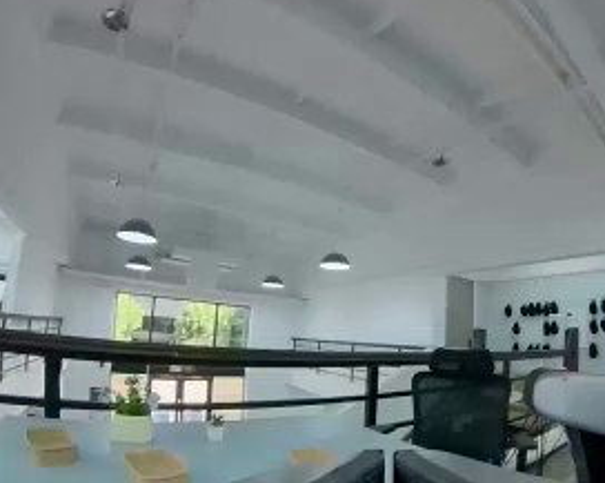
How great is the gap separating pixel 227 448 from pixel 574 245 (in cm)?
418.5

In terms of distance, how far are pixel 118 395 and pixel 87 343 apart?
34.2cm

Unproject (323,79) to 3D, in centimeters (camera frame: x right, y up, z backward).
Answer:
(18.4, 180.7, -364.7)

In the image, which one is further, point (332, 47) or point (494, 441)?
point (332, 47)

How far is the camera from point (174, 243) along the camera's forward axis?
728.2 cm

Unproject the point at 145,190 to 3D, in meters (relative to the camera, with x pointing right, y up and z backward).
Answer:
(-2.677, 0.896, -5.760)

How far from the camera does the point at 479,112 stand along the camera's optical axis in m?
3.469

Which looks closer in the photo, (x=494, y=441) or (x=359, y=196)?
(x=494, y=441)

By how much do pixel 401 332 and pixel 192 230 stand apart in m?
4.677

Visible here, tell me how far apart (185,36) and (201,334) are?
6.140 meters

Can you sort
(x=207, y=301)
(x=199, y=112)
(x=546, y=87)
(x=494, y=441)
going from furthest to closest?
(x=207, y=301), (x=199, y=112), (x=546, y=87), (x=494, y=441)

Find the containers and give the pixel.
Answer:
(156, 472)

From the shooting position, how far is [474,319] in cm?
586.3

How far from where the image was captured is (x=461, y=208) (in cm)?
491.3

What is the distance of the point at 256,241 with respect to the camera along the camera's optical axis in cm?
757.0

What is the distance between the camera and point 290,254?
7.973 meters

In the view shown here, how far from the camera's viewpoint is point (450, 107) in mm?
3312

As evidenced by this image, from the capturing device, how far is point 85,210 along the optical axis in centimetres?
659.7
